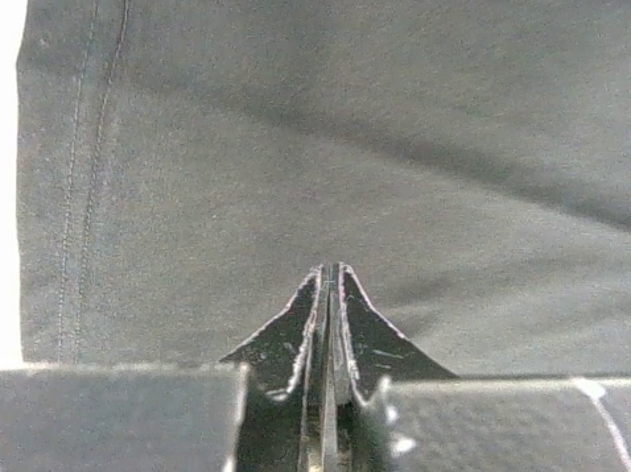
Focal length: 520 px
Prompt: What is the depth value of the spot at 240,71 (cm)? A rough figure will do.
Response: 15 cm

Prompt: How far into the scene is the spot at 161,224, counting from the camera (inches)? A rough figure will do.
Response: 7 in

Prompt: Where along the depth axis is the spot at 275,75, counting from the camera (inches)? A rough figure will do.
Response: 6 in

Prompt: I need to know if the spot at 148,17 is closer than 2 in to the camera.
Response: no

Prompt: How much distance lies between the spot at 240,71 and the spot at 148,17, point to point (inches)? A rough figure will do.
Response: 1 in

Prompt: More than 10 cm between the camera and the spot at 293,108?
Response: yes

